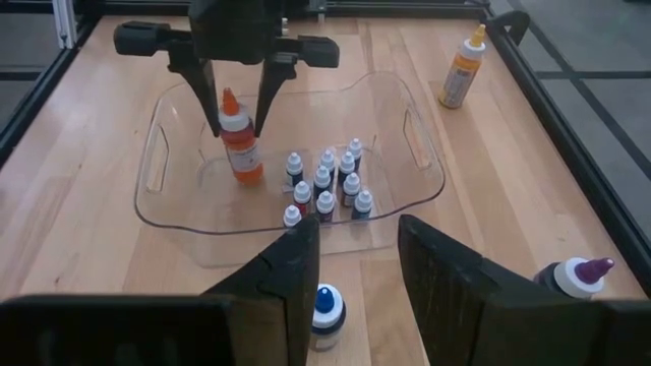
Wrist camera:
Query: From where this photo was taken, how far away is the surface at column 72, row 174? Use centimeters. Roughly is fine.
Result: 40 cm
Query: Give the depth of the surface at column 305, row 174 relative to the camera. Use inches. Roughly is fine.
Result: 16 in
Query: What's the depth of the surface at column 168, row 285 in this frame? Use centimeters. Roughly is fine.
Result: 32 cm
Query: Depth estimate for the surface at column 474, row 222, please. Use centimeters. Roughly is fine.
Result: 38 cm
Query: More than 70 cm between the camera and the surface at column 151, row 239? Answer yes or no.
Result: no
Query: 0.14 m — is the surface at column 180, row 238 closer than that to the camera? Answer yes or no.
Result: no
